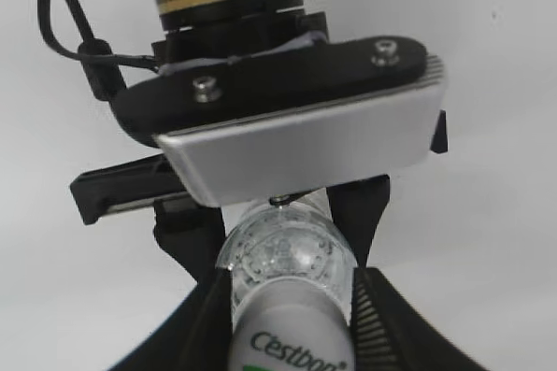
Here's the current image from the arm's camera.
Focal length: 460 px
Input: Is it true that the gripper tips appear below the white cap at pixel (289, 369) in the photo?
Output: No.
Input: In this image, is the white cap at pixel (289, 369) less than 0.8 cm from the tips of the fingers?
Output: No.
